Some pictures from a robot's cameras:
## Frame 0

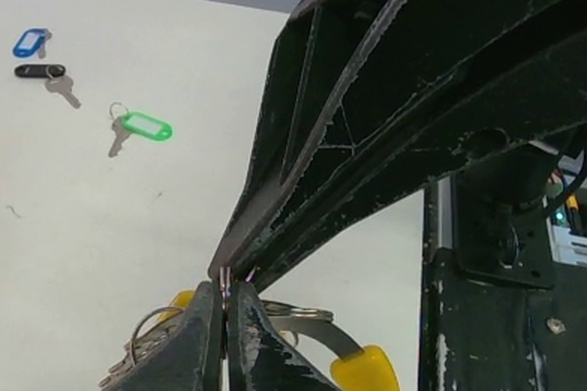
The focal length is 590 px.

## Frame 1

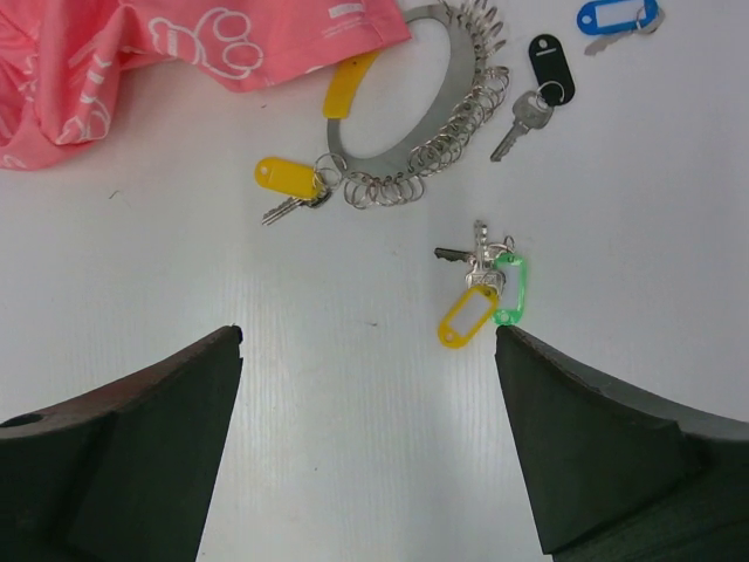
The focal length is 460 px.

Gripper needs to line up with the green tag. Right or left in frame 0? Left.
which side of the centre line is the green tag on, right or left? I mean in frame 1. Right.
